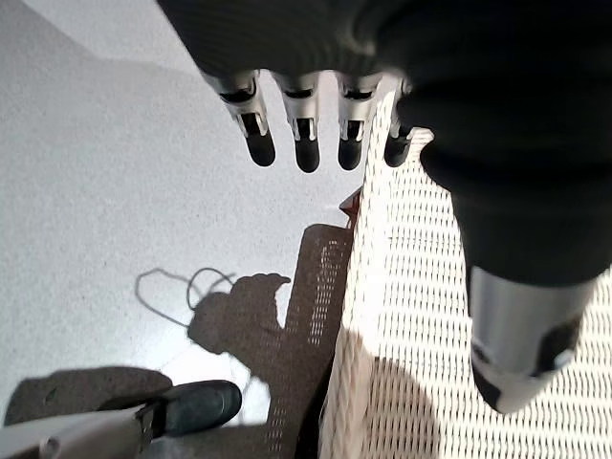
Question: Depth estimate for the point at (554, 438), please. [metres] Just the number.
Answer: 0.208

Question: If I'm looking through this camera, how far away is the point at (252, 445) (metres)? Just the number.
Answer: 0.455

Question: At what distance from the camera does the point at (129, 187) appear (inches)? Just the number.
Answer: 20.2

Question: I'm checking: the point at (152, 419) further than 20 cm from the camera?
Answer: Yes.

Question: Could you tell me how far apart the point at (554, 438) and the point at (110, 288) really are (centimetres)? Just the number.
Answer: 54.5

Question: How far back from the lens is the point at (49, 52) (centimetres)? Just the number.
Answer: 55.6

